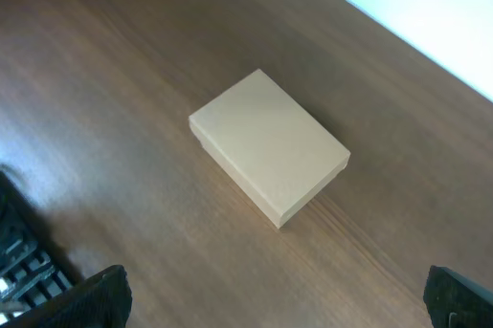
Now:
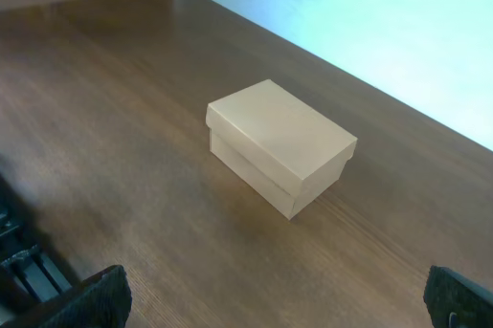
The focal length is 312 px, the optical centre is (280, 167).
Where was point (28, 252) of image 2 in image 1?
[48, 273]
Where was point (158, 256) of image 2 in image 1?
[156, 268]
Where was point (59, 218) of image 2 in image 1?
[70, 231]
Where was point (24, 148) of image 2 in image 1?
[28, 154]
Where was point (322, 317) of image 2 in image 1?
[299, 327]
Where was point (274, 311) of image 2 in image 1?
[257, 321]
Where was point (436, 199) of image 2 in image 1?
[440, 198]
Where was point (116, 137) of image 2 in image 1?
[110, 134]
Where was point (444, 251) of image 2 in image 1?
[434, 261]
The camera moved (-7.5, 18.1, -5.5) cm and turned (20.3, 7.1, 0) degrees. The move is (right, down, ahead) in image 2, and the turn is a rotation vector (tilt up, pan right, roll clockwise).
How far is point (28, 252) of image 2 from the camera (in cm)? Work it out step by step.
Match in image 1: (48, 273)
Lens distortion: small
Without the rotation = (48, 273) rotated by (-20.3, -7.1, 0) degrees = (-88, 447)
Shift in y = 447 - 252 = 195 px
Pixels from centre = 447 - 167 = 280 px
Depth = (focal length * move down - pixels from centre * move ahead) / shift = (312 * 18.1 - 280 * (-5.5)) / 195 = (5647.2 - (-1540)) / 195 = 7187.2 / 195 = 36.9 cm
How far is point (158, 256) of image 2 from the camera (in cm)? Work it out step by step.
Match in image 1: (156, 268)
Lens distortion: small
Without the rotation = (156, 268) rotated by (-20.3, -7.1, 0) degrees = (74, 427)
Shift in y = 427 - 256 = 171 px
Pixels from centre = 427 - 167 = 260 px
Depth = (focal length * move down - pixels from centre * move ahead) / shift = (312 * 18.1 - 260 * (-5.5)) / 171 = (5647.2 - (-1430)) / 171 = 7077.2 / 171 = 41.4 cm
